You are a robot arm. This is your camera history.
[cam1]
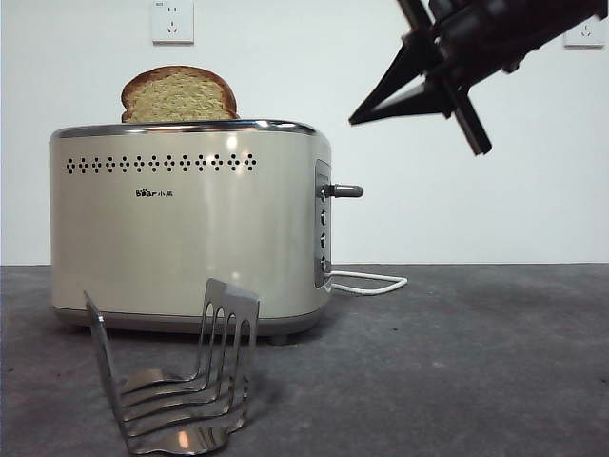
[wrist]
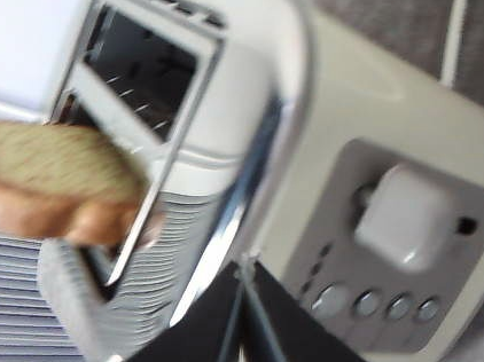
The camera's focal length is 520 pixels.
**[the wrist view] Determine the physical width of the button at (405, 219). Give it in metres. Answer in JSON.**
{"estimate_m": 0.028}

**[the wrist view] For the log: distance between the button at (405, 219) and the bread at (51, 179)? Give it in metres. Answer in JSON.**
{"estimate_m": 0.147}

